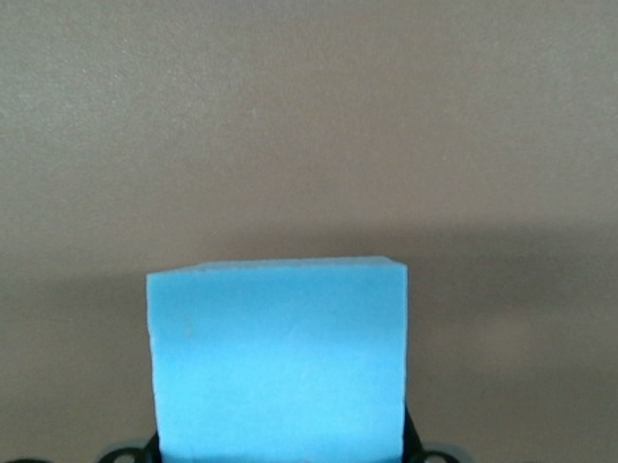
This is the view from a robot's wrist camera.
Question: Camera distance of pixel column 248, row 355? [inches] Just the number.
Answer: 4.2

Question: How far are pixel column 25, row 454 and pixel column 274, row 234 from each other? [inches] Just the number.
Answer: 4.5

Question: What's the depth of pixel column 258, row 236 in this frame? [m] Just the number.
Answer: 0.169

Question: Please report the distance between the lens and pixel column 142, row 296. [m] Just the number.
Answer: 0.171

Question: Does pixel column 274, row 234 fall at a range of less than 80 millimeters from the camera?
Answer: no

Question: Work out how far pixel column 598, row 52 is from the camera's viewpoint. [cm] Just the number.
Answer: 16.3

